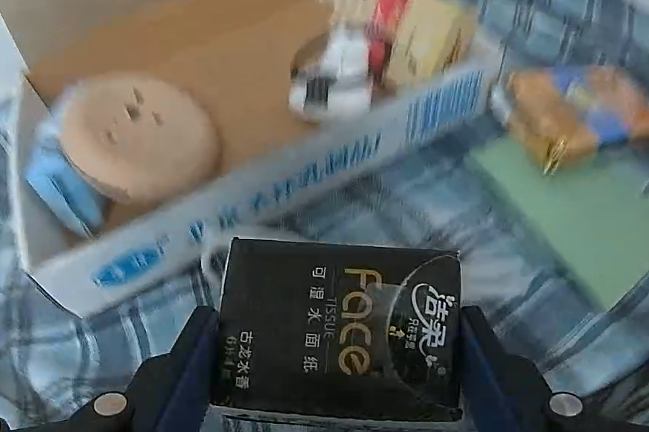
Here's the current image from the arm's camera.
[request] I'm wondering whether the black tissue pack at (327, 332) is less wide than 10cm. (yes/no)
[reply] Yes
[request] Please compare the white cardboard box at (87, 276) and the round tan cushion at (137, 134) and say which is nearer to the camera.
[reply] The white cardboard box
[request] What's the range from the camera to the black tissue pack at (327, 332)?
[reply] About 108mm
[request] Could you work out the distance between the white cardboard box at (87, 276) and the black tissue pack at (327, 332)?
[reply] About 105mm
